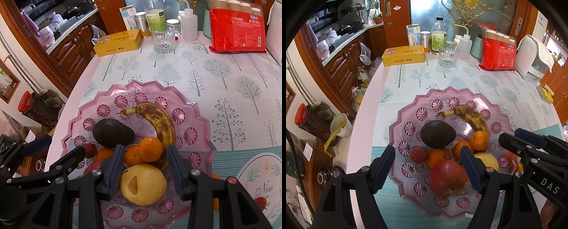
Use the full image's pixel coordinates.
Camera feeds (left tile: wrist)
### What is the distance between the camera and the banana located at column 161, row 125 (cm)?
21.2 cm

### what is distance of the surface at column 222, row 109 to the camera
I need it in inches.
9.9 in

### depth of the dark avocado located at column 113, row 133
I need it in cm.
22.5 cm

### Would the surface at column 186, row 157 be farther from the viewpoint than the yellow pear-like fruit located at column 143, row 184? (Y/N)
Y

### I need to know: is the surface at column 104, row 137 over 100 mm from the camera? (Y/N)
Y

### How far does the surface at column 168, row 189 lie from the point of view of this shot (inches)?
7.0 in

